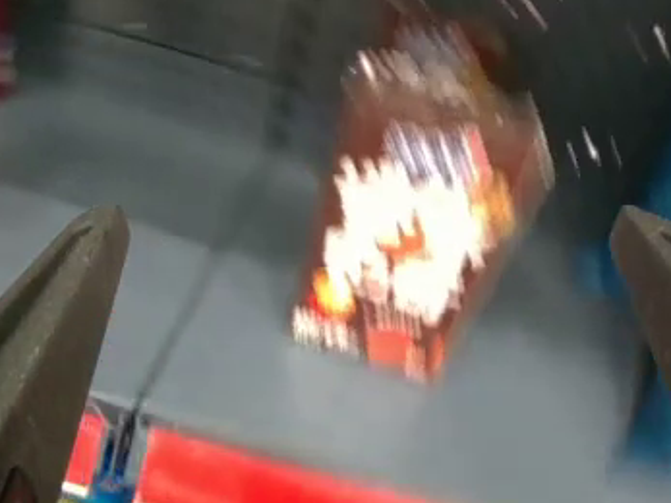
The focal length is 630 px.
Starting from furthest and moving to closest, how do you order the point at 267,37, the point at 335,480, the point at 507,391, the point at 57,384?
the point at 267,37, the point at 507,391, the point at 335,480, the point at 57,384

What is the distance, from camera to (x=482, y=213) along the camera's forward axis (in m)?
0.29

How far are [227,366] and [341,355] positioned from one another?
0.209 ft

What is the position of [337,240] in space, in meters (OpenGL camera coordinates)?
(0.001, 0.005, -0.312)

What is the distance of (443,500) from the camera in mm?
296

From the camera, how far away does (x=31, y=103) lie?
1.526ft

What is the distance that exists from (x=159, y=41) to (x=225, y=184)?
4.81 inches

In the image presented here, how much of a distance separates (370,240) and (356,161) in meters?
0.04

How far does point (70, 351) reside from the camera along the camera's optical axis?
0.09 m

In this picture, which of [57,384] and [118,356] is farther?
[118,356]

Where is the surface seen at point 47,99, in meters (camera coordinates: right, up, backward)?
(-0.219, 0.116, -0.475)

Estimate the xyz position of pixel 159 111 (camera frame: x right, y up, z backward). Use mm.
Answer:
(-139, 111, -496)

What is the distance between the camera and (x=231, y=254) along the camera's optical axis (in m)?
0.39

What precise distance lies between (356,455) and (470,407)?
7.5 cm

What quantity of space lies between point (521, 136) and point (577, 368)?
179 millimetres

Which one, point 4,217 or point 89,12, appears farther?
point 89,12

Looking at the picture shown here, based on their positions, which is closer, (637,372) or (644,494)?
(644,494)

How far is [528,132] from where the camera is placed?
0.27 meters

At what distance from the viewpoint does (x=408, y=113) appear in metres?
0.27

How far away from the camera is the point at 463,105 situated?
27.3 cm

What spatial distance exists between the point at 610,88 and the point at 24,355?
42.9cm

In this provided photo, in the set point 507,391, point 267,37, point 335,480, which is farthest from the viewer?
point 267,37

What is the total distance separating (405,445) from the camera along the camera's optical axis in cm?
31.4
